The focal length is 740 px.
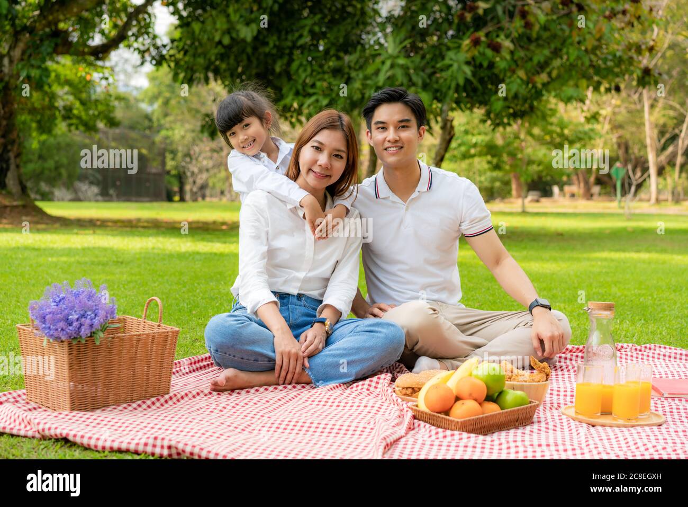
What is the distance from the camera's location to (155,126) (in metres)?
44.4

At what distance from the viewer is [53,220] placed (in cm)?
1549

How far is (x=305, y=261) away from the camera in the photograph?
403 cm

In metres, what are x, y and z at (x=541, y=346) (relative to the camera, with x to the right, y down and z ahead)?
(1.06, 0.50, 3.95)

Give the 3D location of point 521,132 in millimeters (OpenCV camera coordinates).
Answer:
(6141, -4173, 25438)

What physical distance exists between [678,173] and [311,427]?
3938 cm

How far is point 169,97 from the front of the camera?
3984 cm

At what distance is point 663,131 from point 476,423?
4153cm

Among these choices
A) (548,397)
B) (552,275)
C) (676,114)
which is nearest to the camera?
(548,397)

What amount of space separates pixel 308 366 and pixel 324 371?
88 millimetres

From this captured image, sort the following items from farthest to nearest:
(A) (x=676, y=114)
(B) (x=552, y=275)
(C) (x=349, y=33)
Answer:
(A) (x=676, y=114) > (C) (x=349, y=33) > (B) (x=552, y=275)

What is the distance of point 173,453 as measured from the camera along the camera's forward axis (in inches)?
110

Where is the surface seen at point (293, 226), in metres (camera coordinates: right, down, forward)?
(-0.27, -0.15, 4.02)

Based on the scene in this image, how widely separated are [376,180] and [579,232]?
44.9 feet

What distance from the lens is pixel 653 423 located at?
3.14 meters

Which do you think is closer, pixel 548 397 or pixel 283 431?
pixel 283 431

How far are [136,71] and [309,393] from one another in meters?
32.8

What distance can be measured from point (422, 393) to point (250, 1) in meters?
9.54

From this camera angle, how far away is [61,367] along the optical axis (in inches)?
126

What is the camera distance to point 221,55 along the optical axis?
12250mm

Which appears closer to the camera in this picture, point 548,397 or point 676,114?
point 548,397

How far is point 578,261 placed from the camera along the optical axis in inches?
435

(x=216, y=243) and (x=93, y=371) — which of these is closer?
(x=93, y=371)
